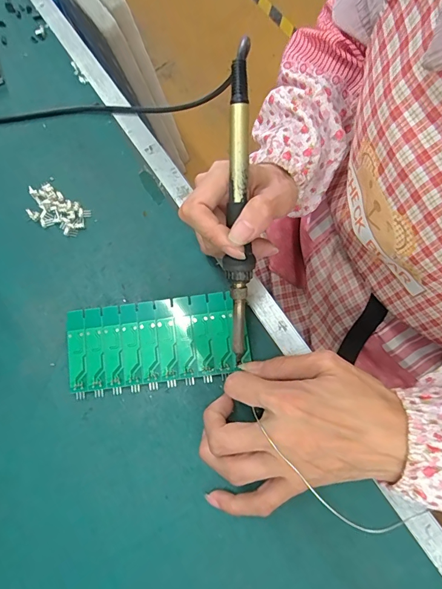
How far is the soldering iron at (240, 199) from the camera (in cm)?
26.2
